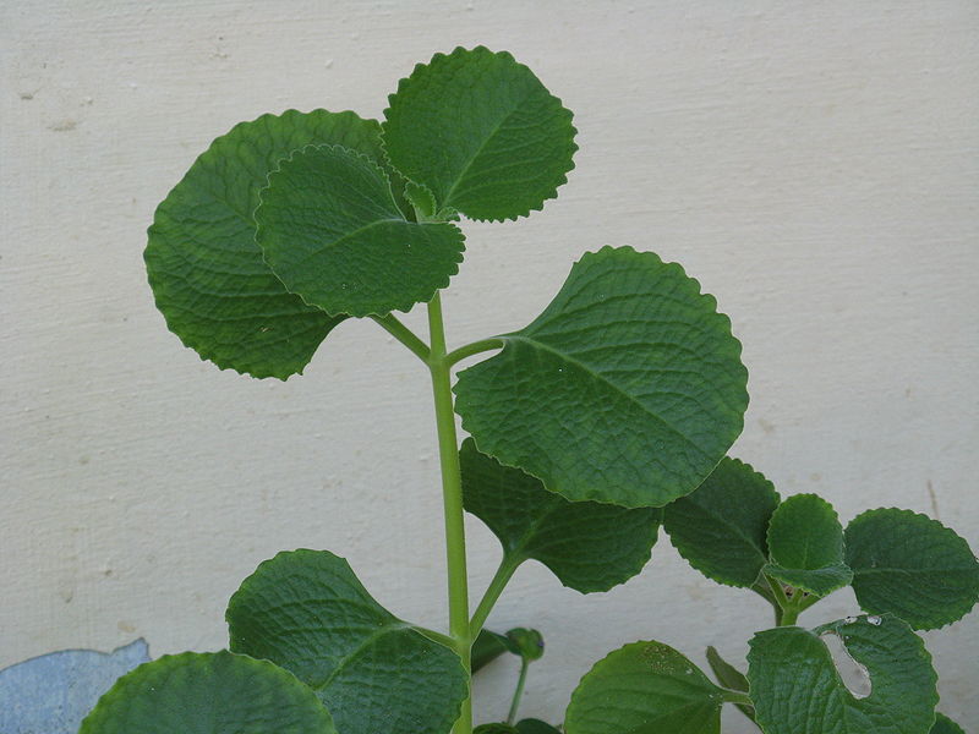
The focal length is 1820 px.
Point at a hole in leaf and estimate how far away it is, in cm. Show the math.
Pixel: (847, 667)
Endpoints: (826, 633), (867, 696)
Size in pixels = √((867 − 826)² + (696 − 633)²) = 75 px
True size ≈ 1.9 cm
Depth = focal length × true size / size in pixels = 1820 × 1.9 / 75 = 46.1 cm
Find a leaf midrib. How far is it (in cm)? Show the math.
Pixel: (608, 384)
Endpoints: (518, 333), (701, 450)
Size in pixels = √((701 − 518)² + (450 − 333)²) = 217 px
True size ≈ 4.7 cm
Depth = focal length × true size / size in pixels = 1820 × 4.7 / 217 = 39.4 cm
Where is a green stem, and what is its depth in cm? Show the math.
Pixel: (492, 593)
Endpoints: (470, 634), (512, 558)
Size in pixels = √((512 − 470)² + (634 − 558)²) = 87 px
True size ≈ 2.1 cm
Depth = focal length × true size / size in pixels = 1820 × 2.1 / 87 = 43.9 cm
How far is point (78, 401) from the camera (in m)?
0.602
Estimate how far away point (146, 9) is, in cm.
61.6
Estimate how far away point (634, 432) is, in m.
0.388
